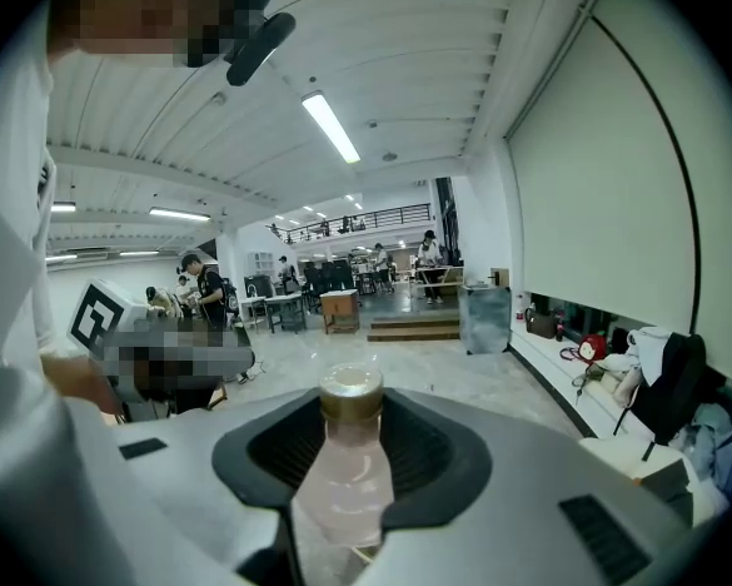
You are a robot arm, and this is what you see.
1. Between point 383,239 and point 297,351, which is further from where the shot was taken?
point 383,239
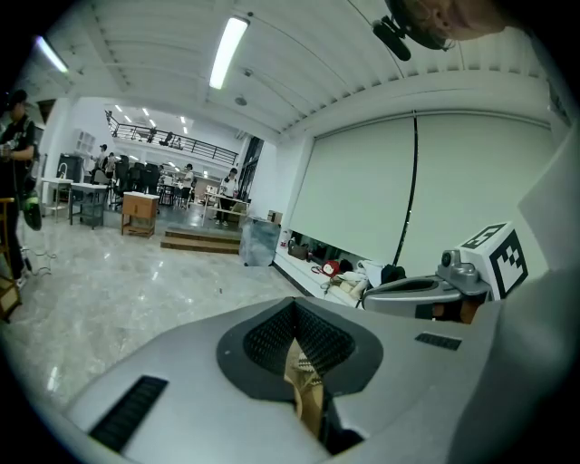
2. Between point 304,107 and point 376,228, which is further from where the shot was taken?
point 304,107
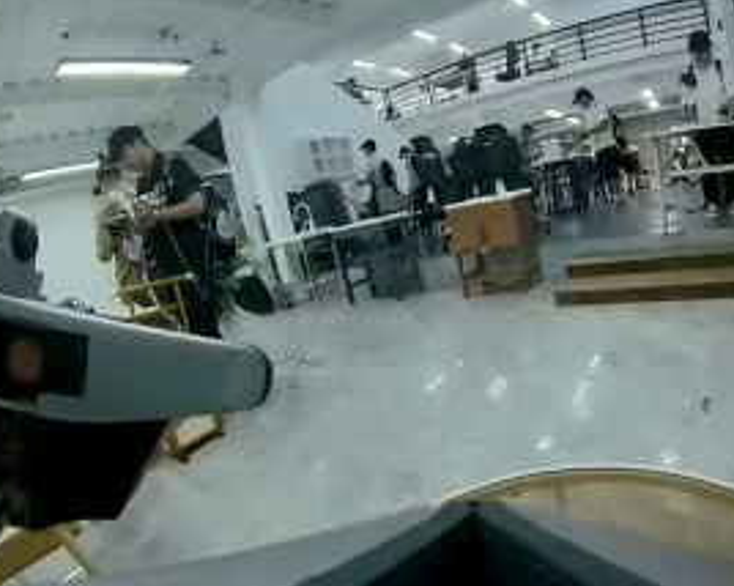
3. Between point 258,6 and point 256,499, which is further from where the shot was taken?
point 258,6
